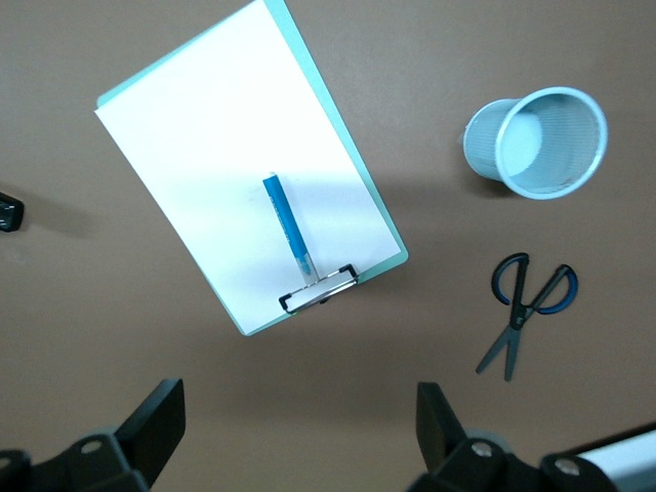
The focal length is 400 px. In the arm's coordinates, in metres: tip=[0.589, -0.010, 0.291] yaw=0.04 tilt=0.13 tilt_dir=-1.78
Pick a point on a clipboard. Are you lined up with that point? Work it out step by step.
Clipboard: at (264, 272)
Going straight down, the gripper lands at: (326, 237)
Gap right in the image ≈ -0.073 m
Gap up in the image ≈ -0.040 m
Image right, in the arm's axes = (cos(yaw), sin(yaw)) = (cos(0.04), sin(0.04)) = (0.999, 0.040)
Image up, in the arm's axes = (-sin(yaw), cos(yaw)) = (-0.040, 0.999)
Move = gap right · image right + gap up · image up = -0.073 · (0.999, 0.040) + (-0.040) · (-0.040, 0.999) = (-0.071, -0.043) m
New position = tip + move = (0.589, -0.010) + (-0.071, -0.043) = (0.518, -0.053) m
Length of the move = √((-0.071)² + (-0.043)²) = 0.083 m
Lined up (within 0.02 m)? 0.083 ≥ 0.02, so no
